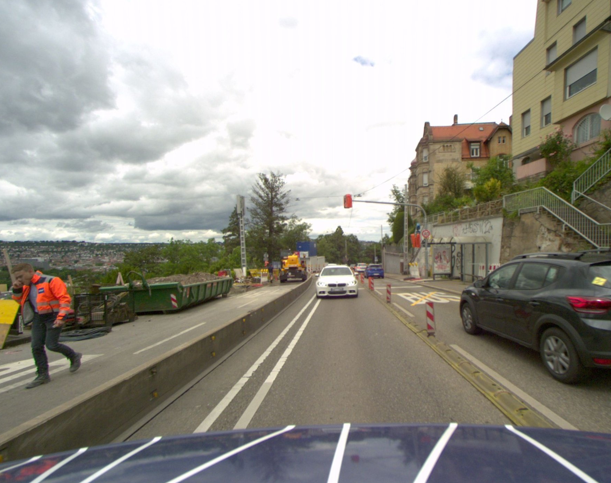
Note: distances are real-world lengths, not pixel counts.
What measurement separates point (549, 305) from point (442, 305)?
7388 mm

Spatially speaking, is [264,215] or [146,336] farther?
[264,215]

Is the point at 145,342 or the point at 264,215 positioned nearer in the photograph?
the point at 145,342

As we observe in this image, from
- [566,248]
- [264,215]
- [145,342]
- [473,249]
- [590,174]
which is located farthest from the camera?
[264,215]

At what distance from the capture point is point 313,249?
58.9 meters

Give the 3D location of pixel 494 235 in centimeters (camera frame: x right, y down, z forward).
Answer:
(1047, -38, 1625)

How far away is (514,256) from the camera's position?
14.4 m

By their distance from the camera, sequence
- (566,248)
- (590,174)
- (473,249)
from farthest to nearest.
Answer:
(473,249) → (590,174) → (566,248)

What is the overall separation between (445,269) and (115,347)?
1916 centimetres

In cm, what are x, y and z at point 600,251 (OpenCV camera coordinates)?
(1035, 31, 976)

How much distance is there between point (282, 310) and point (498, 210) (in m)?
14.0

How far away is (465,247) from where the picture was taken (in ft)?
53.3

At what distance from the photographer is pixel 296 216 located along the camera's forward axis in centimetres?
6287

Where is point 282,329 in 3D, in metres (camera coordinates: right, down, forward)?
(-0.55, 2.27, 8.08)

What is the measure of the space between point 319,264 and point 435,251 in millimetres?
44432

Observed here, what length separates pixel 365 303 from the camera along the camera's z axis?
1252cm

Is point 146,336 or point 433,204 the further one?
point 433,204

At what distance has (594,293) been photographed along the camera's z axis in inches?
113

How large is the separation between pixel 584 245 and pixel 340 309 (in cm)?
942

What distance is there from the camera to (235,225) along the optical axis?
181 feet

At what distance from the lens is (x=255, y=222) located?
175ft

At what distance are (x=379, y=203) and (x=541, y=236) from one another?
11.8m

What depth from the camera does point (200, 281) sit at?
14051 mm
